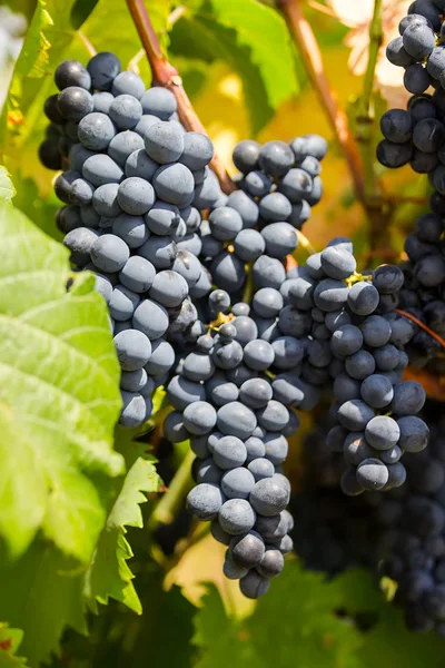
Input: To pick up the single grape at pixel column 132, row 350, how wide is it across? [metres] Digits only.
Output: 0.016
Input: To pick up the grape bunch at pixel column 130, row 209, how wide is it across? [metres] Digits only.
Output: 0.064
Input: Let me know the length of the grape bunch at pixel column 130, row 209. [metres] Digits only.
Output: 0.145
